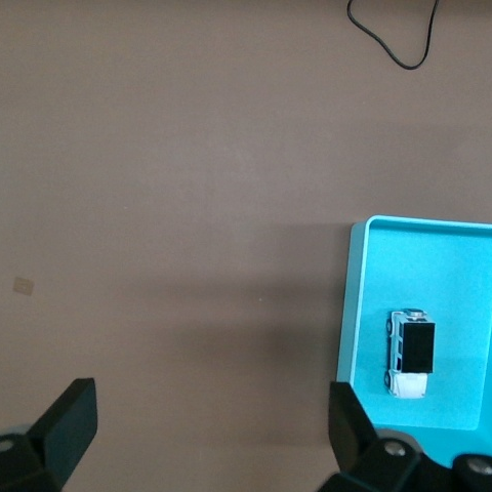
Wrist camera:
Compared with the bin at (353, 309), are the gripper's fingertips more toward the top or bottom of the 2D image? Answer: The gripper's fingertips are nearer the bottom of the 2D image than the bin at (353, 309).
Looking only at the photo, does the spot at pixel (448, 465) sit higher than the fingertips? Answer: No.
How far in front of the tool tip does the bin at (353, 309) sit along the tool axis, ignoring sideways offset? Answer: That'd be 34.8cm.
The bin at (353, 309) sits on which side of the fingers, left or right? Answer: Right.
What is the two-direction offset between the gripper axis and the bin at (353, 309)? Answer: The gripper should go 15.9cm right and 6.1cm down.
